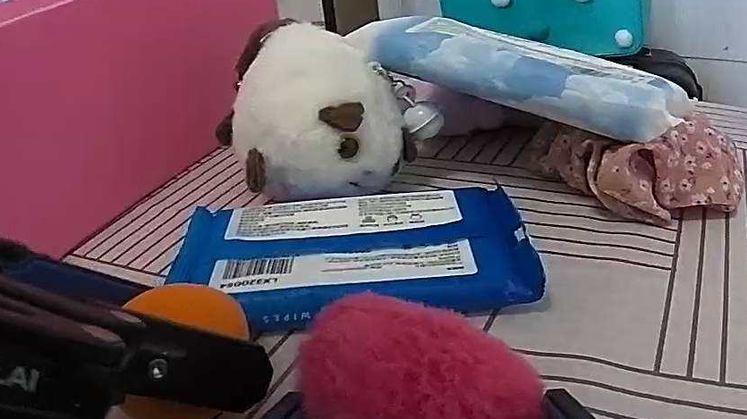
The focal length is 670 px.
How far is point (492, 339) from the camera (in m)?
0.146
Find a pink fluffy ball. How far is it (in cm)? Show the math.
Position in the image: (419, 406)
Endpoints: (303, 403), (543, 392)
Span in the image = √((543 − 303)² + (403 − 392)²) = 240 px
Physical span ≈ 5.0 cm
Distance = focal length × physical span / span in the image = 670 × 5.0 / 240 = 14.0 cm
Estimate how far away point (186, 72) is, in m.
0.343
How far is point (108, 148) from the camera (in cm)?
29.8
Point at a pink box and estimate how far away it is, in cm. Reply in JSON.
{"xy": [30, 115], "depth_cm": 24.8}
